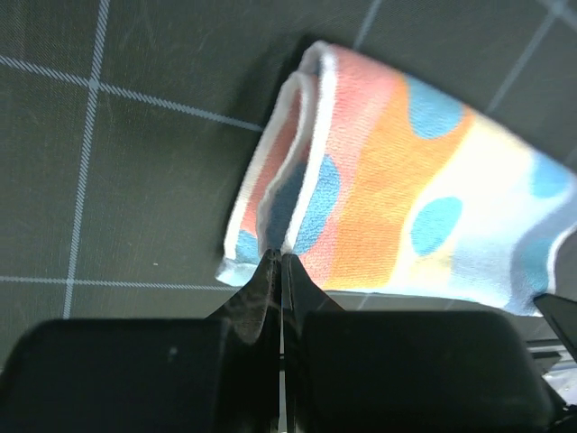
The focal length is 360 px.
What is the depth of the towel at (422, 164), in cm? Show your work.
Real span: about 11.9 cm
Edge pixels: (379, 292), (447, 94)
Span in pixels = sqrt((447 - 379)^2 + (292 - 94)^2) = 209 px
Distance = focal length * real span / span in pixels = 360 * 11.9 / 209 = 20.5 cm
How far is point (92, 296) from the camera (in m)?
0.200
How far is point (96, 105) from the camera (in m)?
0.146
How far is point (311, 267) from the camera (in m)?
0.183
